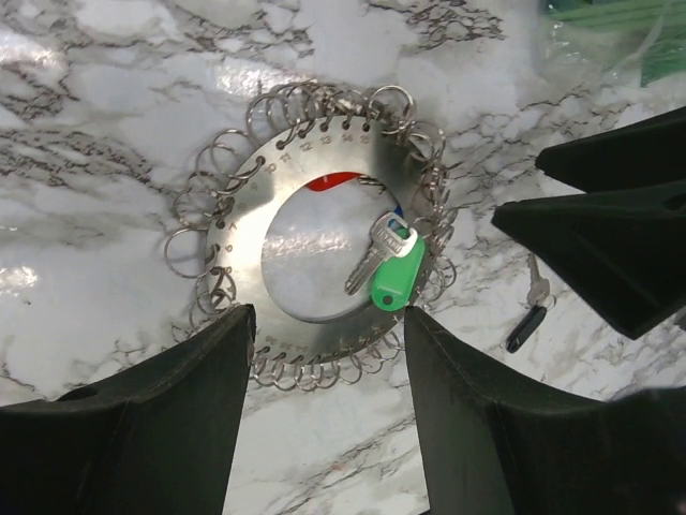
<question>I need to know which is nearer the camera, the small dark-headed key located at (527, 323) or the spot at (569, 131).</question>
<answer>the spot at (569, 131)</answer>
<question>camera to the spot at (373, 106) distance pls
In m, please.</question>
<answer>approx. 0.21 metres</answer>
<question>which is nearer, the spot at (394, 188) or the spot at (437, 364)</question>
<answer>the spot at (437, 364)</answer>
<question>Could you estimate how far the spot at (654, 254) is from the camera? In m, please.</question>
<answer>approx. 0.16 metres</answer>
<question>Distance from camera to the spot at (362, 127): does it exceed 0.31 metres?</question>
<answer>nope</answer>
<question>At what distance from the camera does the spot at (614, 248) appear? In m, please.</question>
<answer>approx. 0.17 metres</answer>
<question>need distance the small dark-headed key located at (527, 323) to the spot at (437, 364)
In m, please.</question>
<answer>approx. 0.28 metres</answer>
